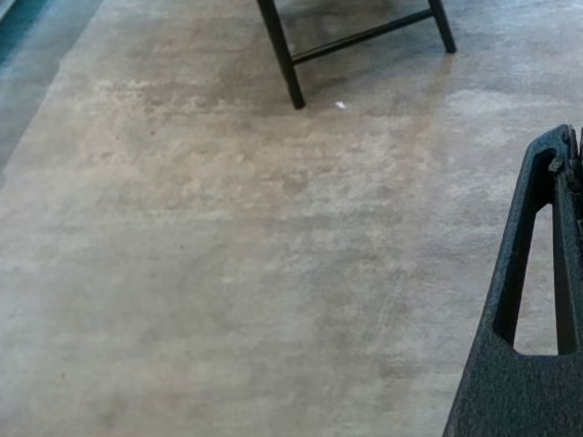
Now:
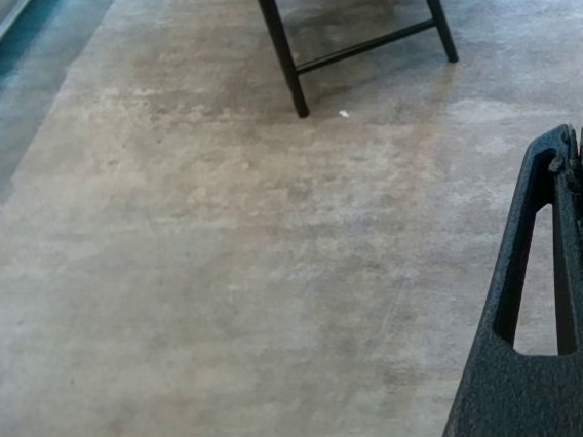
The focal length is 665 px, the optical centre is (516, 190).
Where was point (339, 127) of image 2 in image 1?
[335, 119]
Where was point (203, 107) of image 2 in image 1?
[198, 98]
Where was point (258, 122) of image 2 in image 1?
[253, 114]
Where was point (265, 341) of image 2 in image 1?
[259, 334]
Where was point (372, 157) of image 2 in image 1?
[368, 148]
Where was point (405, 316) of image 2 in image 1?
[402, 309]
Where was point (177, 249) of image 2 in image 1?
[170, 242]
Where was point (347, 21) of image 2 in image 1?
[344, 12]
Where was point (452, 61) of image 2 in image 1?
[450, 51]
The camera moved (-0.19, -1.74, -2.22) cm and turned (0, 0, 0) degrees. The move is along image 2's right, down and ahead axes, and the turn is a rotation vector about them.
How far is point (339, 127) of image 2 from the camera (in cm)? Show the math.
Match in image 1: (335, 119)
Lens distortion: small
Without the rotation = (335, 119) rotated by (0, 0, 0) degrees = (335, 119)
Parallax in y = 119 - 127 = -8 px, too small to triangulate
Estimated depth ~ 161.1 cm
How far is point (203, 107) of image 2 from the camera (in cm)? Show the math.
Match in image 1: (198, 98)
Lens distortion: small
Without the rotation = (198, 98) rotated by (0, 0, 0) degrees = (198, 98)
Parallax in y = 98 - 107 = -9 px, too small to triangulate
Estimated depth ~ 169.4 cm
